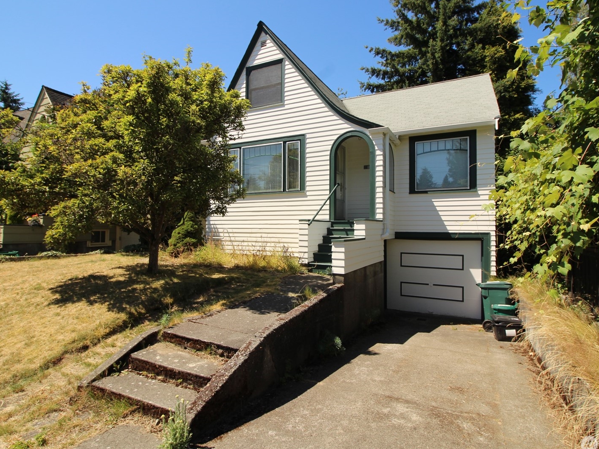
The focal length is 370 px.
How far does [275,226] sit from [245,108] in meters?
4.16

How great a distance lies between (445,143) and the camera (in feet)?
34.7

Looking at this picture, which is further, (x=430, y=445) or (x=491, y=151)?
(x=491, y=151)

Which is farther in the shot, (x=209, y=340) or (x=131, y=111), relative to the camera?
(x=131, y=111)

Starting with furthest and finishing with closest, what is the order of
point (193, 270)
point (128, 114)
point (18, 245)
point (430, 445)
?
point (18, 245) > point (193, 270) > point (128, 114) > point (430, 445)

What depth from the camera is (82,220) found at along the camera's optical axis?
695cm

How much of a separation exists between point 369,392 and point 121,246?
1309 centimetres

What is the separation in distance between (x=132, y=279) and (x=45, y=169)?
2.87 m

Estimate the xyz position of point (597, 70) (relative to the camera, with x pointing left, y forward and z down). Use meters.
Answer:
(-2.81, 3.44, -1.45)

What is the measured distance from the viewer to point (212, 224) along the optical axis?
39.9 ft

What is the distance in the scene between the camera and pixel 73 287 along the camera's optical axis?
7.93 metres

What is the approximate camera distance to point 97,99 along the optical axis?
26.0 feet

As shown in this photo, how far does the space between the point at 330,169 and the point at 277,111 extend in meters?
2.61

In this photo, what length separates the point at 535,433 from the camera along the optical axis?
154 inches

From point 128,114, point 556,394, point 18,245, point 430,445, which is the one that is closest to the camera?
point 430,445

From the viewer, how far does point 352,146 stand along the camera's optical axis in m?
12.0

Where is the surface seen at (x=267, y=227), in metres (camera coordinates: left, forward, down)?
(0.98, 11.36, 0.10)

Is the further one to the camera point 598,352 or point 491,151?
point 491,151

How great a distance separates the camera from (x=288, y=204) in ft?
36.5

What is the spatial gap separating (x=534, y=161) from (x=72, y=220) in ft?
24.1

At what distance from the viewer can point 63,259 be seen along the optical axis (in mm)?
11225

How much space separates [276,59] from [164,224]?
6300 millimetres

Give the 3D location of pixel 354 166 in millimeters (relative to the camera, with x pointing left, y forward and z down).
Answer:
(-1806, 12047, -1910)
